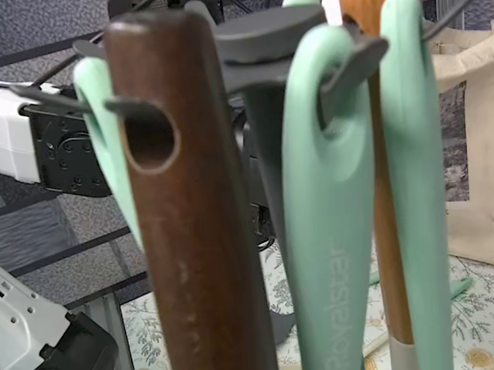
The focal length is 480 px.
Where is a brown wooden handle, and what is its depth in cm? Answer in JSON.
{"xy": [160, 47], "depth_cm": 7.2}
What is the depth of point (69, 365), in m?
0.46
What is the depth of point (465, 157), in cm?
66.4
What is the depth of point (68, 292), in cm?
78.4
